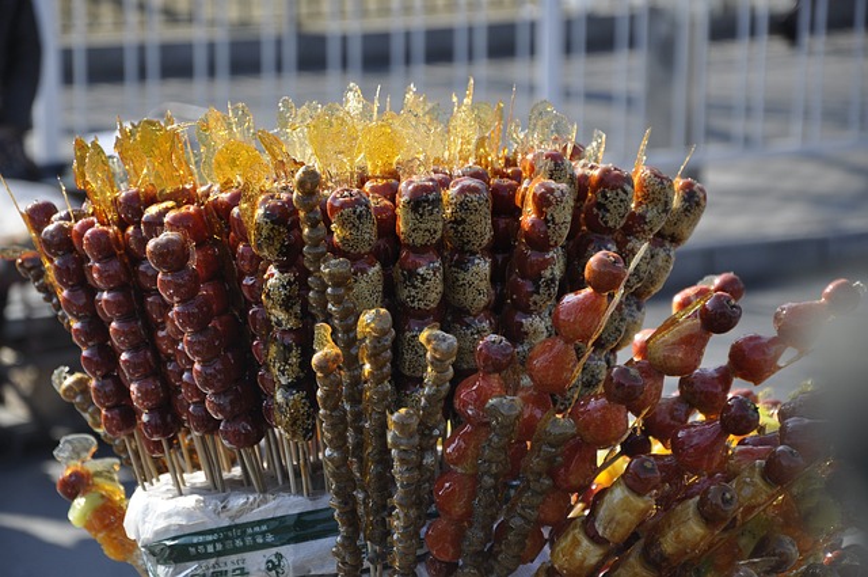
Question: Looking at the glossy red candied fruit near <756, 357>, how wide is it?
Answer: I'd estimate 0.03 meters.

Question: Estimate depth: the candied fruit skewer near <288, 323>.
Answer: Maybe 1.25 meters.

